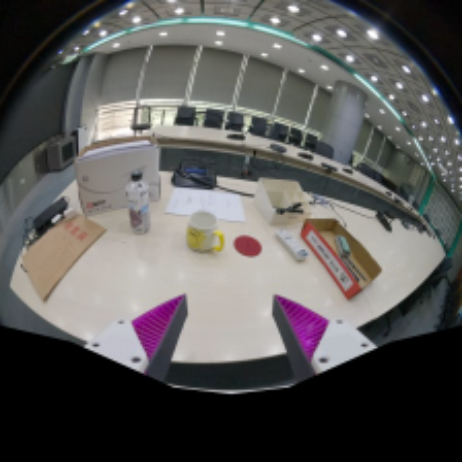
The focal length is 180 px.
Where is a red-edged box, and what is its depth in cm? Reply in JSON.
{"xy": [364, 269], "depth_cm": 58.7}
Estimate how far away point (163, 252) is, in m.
0.473
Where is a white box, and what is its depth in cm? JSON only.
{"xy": [104, 170], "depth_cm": 44.8}
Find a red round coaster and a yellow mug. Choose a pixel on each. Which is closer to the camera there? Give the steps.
Red round coaster: pixel (248, 246), depth ≈ 56.7 cm
Yellow mug: pixel (203, 232), depth ≈ 45.7 cm
Compare the depths: 45.7 < 56.7
Answer: yellow mug
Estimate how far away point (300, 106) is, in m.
4.496
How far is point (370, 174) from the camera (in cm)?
308.9
